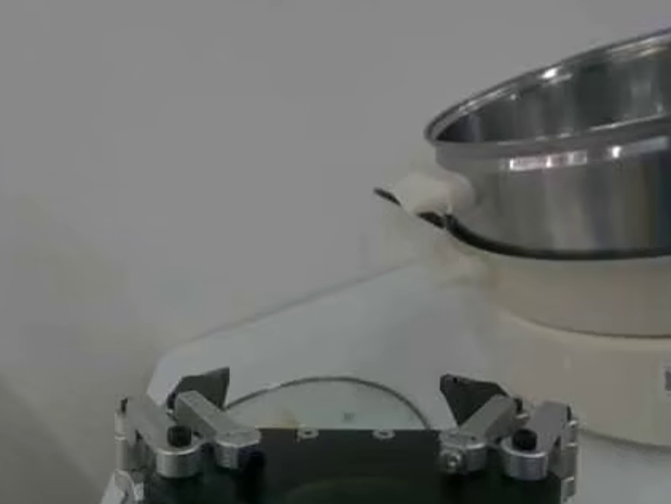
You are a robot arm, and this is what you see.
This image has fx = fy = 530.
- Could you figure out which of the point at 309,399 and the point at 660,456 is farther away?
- The point at 309,399
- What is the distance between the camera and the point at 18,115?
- Roughly 58.9 cm
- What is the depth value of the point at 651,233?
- Roughly 29.1 cm
